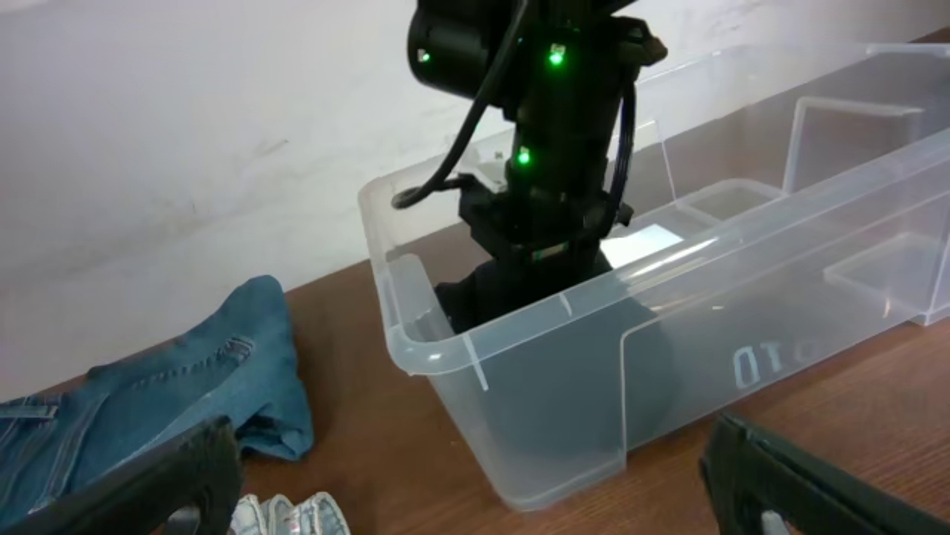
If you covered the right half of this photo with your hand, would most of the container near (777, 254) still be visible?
No.
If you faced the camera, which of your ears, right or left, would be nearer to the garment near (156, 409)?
Right.
